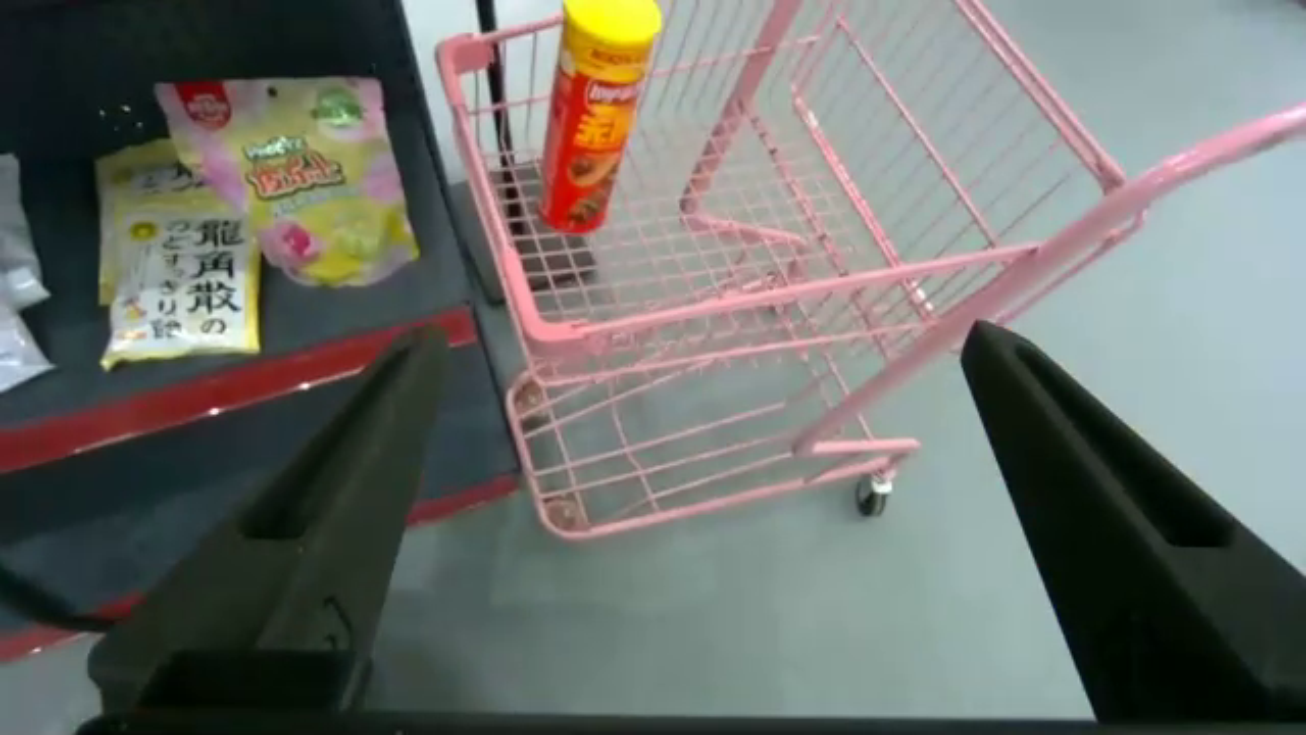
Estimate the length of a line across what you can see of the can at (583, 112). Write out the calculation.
Real span ≈ 6.5 cm
Endpoints: (549, 108), (632, 119)
Span in pixels = √((632 - 549)² + (119 - 108)²) = 84 px
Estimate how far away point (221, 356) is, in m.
0.638
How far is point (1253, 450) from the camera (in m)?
1.406
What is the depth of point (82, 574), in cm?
91.4
